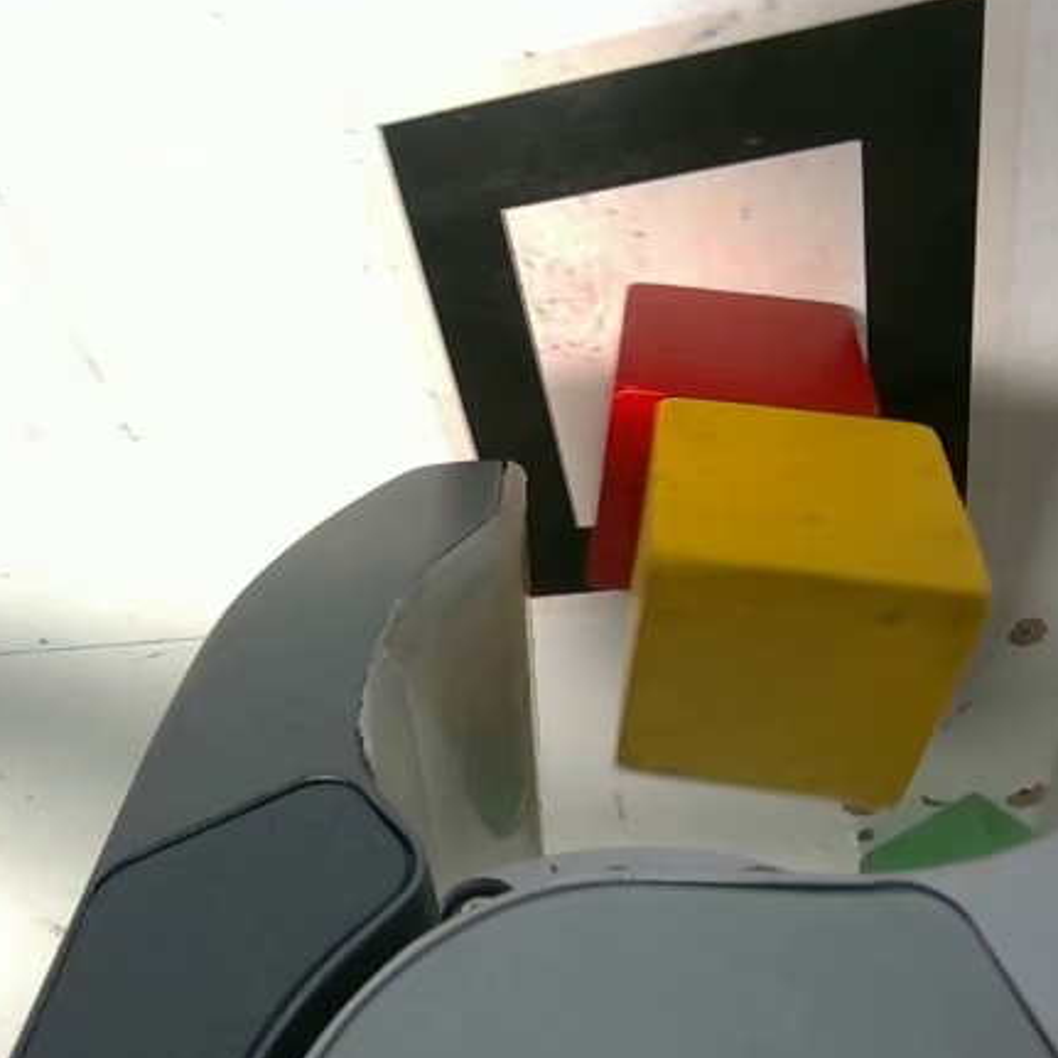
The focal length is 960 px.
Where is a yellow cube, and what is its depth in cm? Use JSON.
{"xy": [811, 585], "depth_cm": 11.4}
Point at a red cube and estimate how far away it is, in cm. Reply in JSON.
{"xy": [703, 344], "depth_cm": 15.7}
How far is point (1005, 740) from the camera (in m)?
0.230
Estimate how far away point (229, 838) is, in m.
0.071
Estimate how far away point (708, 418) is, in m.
0.137
